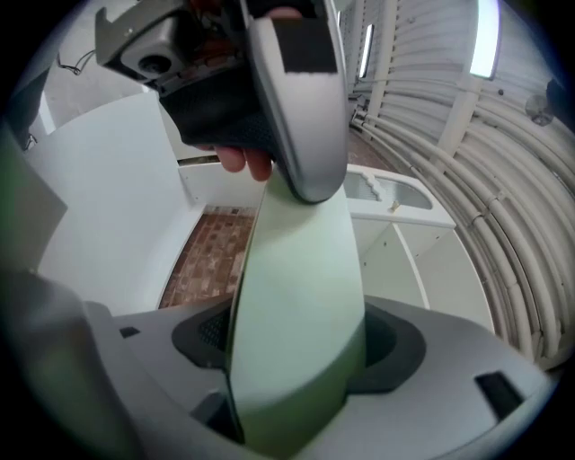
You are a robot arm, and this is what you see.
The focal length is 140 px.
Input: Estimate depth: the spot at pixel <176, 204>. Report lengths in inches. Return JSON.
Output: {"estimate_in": 21.6}
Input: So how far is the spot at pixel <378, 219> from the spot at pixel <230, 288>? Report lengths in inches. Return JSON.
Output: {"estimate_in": 22.2}
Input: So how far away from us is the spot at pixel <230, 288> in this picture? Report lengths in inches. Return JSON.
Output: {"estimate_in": 19.3}
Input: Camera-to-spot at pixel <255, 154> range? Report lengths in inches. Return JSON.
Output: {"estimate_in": 2.9}
